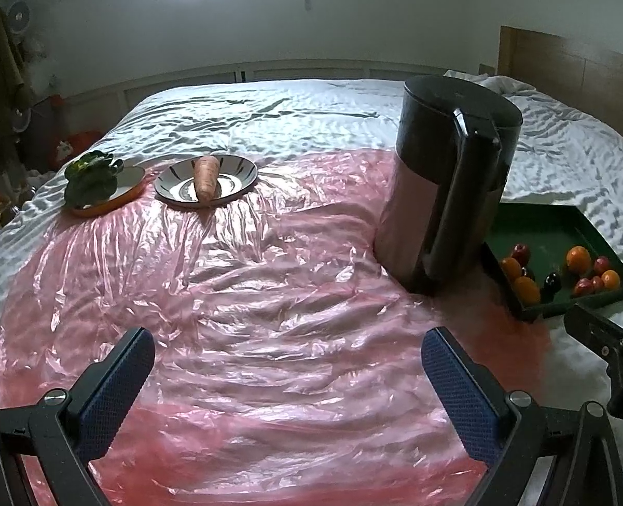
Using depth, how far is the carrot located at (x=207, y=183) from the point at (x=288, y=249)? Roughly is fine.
Approx. 8 inches.
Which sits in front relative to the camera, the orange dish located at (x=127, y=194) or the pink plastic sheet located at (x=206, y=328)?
The pink plastic sheet.
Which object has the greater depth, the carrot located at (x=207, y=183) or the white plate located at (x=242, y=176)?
The white plate.
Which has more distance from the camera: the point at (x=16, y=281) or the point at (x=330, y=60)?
The point at (x=330, y=60).
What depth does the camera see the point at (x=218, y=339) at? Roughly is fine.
Approx. 11 inches.
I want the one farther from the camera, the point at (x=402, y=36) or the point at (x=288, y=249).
The point at (x=402, y=36).
